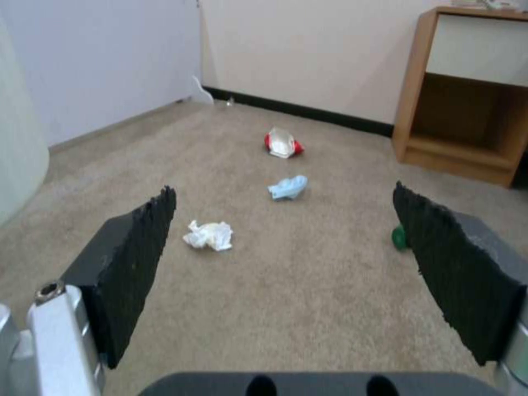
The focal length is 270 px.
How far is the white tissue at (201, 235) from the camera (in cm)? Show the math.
True size ≈ 9.6 cm
Endpoints: (186, 234), (230, 237)
Apparent size = √((230 − 186)² + (237 − 234)²) = 44 px
Depth = focal length × true size ÷ apparent size = 270 × 9.6 ÷ 44 = 58.9 cm
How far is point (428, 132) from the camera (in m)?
1.259
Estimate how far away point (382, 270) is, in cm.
59.1
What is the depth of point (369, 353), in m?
0.433
